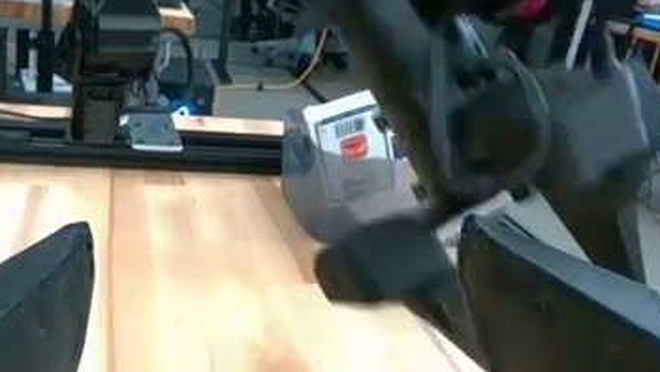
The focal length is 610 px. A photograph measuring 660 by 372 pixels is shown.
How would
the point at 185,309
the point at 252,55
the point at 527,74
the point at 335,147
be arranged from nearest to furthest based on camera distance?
the point at 527,74 → the point at 185,309 → the point at 335,147 → the point at 252,55

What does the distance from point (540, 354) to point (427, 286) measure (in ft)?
0.58

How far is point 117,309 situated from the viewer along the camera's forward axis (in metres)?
0.39

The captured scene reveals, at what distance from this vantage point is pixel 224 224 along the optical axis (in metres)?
0.52

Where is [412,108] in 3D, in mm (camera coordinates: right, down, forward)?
(35, -35, 278)

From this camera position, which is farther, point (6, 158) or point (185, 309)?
point (6, 158)

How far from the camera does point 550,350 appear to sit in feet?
0.29

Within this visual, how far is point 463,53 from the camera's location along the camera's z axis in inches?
10.54

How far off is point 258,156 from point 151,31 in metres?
0.18

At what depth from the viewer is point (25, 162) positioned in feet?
1.82

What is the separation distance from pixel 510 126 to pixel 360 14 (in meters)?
0.08

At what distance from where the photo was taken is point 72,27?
52.0 centimetres

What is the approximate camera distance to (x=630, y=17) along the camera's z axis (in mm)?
3658

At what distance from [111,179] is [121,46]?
13.0cm

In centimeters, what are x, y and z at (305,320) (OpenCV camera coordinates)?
(-1.8, 9.0, 42.1)

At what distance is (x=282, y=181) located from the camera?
602 mm

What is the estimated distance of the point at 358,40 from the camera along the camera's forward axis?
282 millimetres

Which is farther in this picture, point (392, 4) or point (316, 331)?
point (316, 331)

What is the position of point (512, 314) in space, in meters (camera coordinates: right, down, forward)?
(0.026, 0.019, 0.096)

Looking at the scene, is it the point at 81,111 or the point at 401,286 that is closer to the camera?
the point at 401,286

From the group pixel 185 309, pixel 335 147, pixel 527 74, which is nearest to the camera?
pixel 527 74

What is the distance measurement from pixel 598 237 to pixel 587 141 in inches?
3.46

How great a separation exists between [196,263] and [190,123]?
0.30 m
